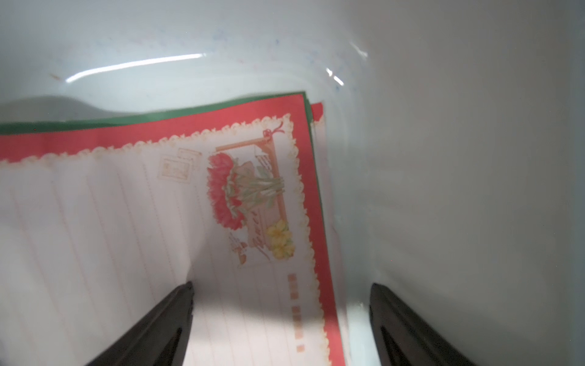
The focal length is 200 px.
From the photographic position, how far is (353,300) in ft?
0.342

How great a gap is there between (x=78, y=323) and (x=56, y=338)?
1.1cm

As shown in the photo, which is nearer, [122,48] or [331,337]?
[122,48]

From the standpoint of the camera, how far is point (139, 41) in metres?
0.081

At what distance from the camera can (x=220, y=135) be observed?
8.9 cm

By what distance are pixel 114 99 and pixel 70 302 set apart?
85 millimetres

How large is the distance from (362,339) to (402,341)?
3.1cm

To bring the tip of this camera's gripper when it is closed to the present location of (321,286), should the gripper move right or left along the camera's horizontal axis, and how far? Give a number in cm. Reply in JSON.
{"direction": "right", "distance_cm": 1.8}

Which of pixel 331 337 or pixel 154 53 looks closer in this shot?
pixel 154 53

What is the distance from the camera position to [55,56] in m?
0.078

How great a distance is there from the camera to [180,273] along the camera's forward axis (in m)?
0.093

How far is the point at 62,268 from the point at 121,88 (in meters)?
0.076

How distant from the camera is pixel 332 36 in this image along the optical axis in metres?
0.091

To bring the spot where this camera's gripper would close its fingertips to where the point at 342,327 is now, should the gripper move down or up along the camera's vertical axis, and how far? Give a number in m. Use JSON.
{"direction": "down", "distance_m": 0.018}

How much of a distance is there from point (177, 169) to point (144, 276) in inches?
1.89

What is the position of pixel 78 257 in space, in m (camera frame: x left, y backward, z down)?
(0.088, -0.088, 0.032)

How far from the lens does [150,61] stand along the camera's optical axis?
0.270 feet

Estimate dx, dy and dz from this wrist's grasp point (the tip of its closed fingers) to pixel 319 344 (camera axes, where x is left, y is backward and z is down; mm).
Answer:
(-17, -8, 26)

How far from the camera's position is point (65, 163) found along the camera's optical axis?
0.272 feet

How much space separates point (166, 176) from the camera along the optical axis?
0.088 m

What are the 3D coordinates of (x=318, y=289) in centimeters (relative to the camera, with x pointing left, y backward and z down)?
(-1.7, -10.1, 5.1)

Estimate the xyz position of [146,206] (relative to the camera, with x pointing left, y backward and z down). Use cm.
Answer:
(5.9, -8.9, 1.1)

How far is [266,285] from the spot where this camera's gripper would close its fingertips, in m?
0.010
